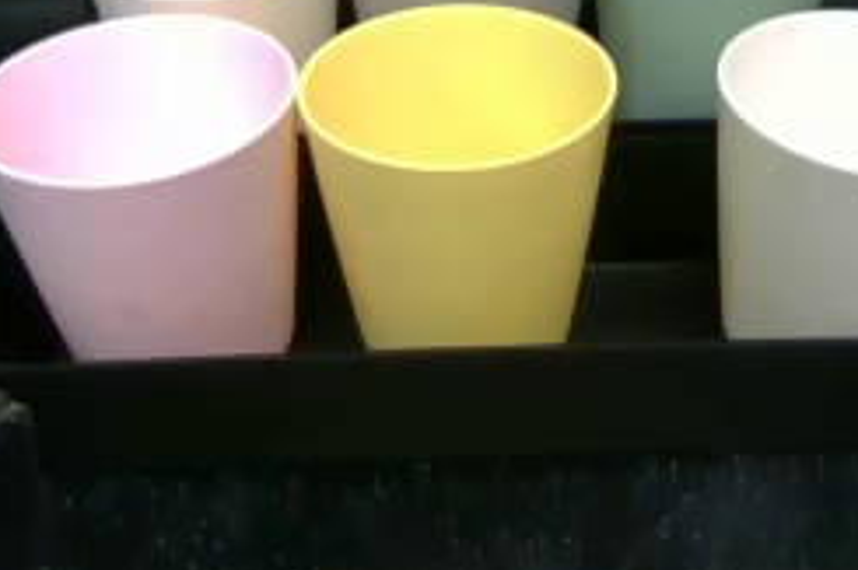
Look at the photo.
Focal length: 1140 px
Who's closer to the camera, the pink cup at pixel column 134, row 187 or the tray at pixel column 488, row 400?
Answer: The pink cup
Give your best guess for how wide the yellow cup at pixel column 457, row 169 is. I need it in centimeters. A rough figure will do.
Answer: 7 centimeters
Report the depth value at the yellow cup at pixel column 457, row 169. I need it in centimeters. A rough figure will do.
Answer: 24 centimeters
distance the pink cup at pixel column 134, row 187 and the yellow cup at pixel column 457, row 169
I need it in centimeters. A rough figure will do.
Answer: 7 centimeters
